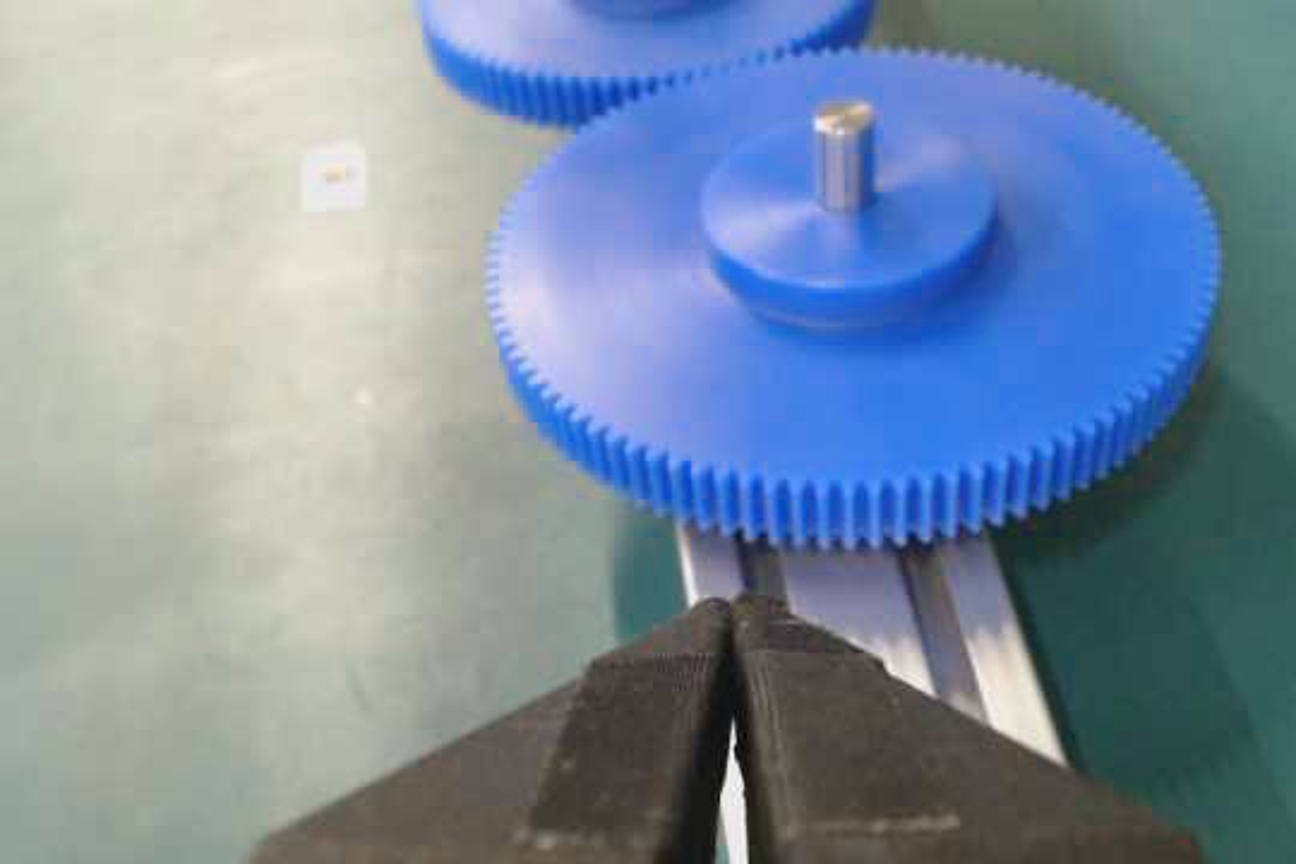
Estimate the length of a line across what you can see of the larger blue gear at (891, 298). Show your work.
True size ~ 14.3 cm
Edge pixels: (490, 298), (1215, 298)
Size in the image = 1215 - 490 = 725 px
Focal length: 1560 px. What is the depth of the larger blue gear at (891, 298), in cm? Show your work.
Depth = focal length * true size / size in the image = 1560 * 14.3 / 725 = 30.8 cm
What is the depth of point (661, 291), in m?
0.313
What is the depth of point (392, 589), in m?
0.335
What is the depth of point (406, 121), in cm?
46.0
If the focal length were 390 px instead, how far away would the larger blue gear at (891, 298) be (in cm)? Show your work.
Depth = focal length * true size / size in the image = 390 * 14.3 / 725 = 7.7 cm
